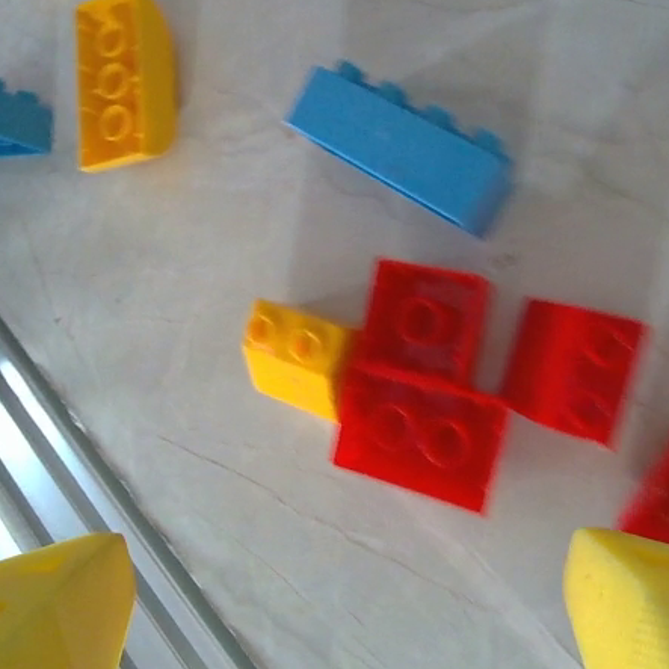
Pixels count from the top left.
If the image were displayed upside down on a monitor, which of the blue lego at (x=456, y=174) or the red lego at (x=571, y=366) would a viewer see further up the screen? the red lego
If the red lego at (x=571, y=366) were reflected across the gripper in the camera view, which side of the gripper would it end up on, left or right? left
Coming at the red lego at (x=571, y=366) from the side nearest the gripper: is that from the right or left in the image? left
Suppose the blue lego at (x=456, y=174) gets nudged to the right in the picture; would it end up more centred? no
